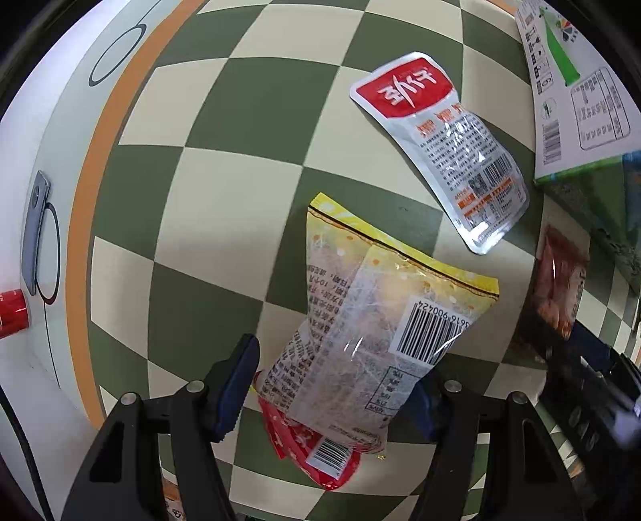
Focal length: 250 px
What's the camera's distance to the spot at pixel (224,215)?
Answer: 13.6 centimeters
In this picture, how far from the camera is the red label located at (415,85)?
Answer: 11.1 centimeters
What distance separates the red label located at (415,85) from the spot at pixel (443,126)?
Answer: 3.3 centimeters
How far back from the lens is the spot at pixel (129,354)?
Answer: 15.3 centimeters
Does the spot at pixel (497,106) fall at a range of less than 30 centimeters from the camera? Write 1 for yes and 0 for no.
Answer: 1
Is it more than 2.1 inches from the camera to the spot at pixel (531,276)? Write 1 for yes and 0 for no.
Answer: 1
